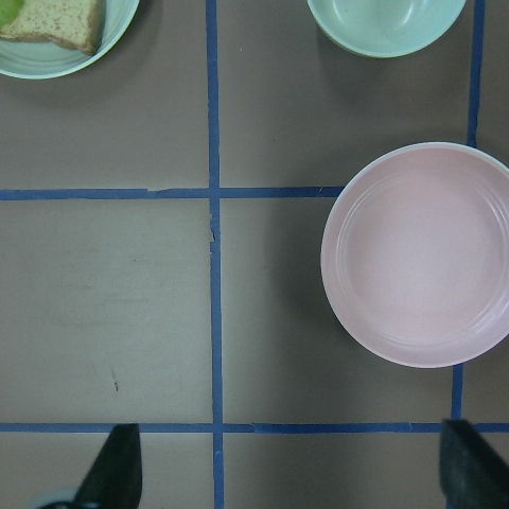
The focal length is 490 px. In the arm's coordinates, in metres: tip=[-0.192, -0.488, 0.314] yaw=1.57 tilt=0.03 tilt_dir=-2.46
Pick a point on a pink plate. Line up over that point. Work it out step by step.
Pink plate: at (433, 241)
Spot straight below the gripper: (269, 283)
Offset right in the picture: about 0.157 m
Offset up in the picture: about 0.039 m
Picture right, in the arm's axes = (cos(yaw), sin(yaw)) = (cos(1.57), sin(1.57)) = (0.001, 1.000)
Picture up, in the arm's axes = (-sin(yaw), cos(yaw)) = (-1.000, 0.001)
Move = offset right * picture right + offset up * picture up = 0.157 * (0.001, 1.000) + 0.039 * (-1.000, 0.001) = (-0.039, 0.157) m
Target = tip + move = (-0.192, -0.488) + (-0.039, 0.157) = (-0.231, -0.331) m
Length of the move = sqrt((-0.039)^2 + 0.157^2) = 0.162 m
Already lined up (within 0.02 m)? 0.162 >= 0.02, so no
